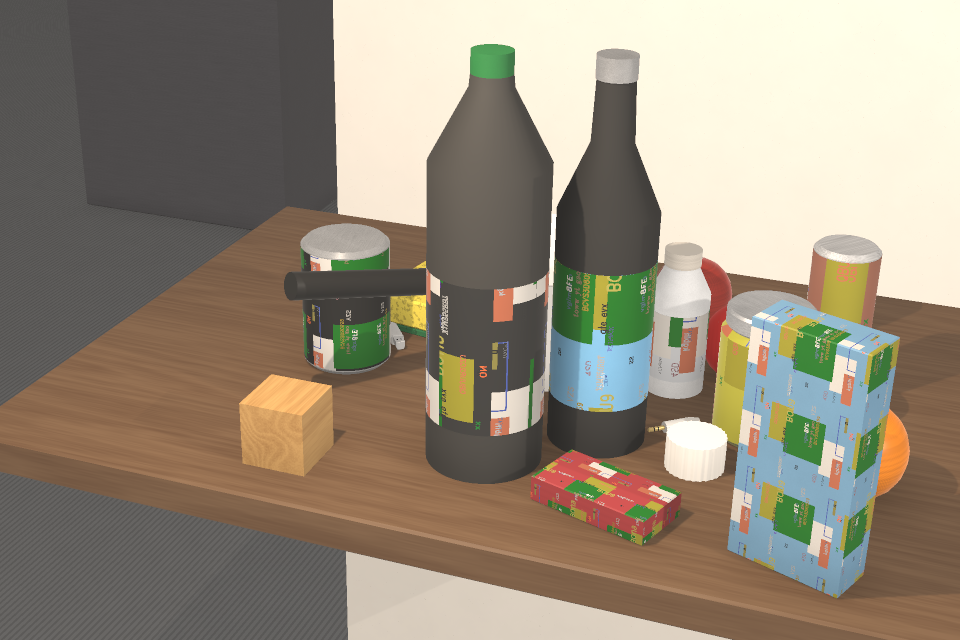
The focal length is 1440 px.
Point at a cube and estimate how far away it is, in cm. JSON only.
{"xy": [286, 424], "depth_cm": 104.7}
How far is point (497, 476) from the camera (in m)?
1.054
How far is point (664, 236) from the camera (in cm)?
160.1
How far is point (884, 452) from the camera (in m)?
1.005
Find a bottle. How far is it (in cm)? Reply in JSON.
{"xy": [604, 279], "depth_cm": 103.0}
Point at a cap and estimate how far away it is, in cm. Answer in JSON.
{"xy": [695, 451], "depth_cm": 105.3}
